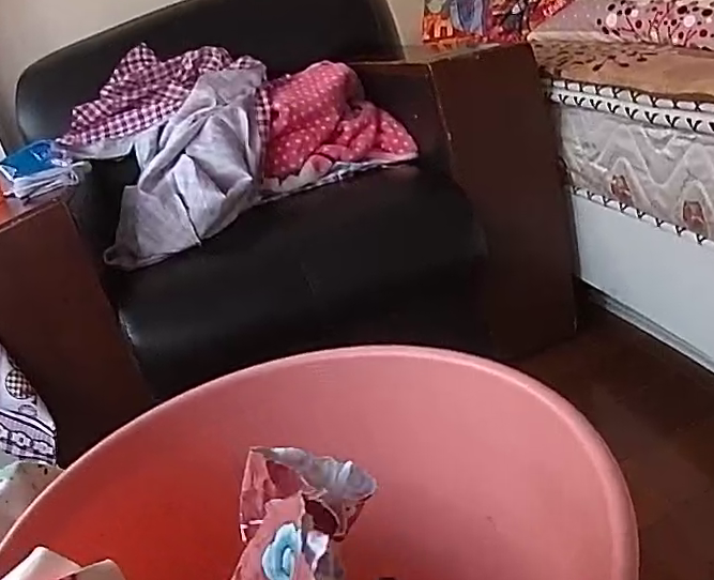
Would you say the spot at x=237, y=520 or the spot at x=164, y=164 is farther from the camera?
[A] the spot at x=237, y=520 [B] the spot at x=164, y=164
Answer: [B] the spot at x=164, y=164
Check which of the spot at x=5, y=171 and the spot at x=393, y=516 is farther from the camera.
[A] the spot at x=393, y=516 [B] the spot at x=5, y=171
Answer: [B] the spot at x=5, y=171
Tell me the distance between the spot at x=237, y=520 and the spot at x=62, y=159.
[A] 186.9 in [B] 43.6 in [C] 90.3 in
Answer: [B] 43.6 in
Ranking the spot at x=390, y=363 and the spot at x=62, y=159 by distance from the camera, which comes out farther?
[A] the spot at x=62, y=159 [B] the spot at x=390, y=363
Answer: [A] the spot at x=62, y=159
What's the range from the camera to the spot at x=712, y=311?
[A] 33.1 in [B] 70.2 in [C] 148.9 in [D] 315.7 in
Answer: [A] 33.1 in
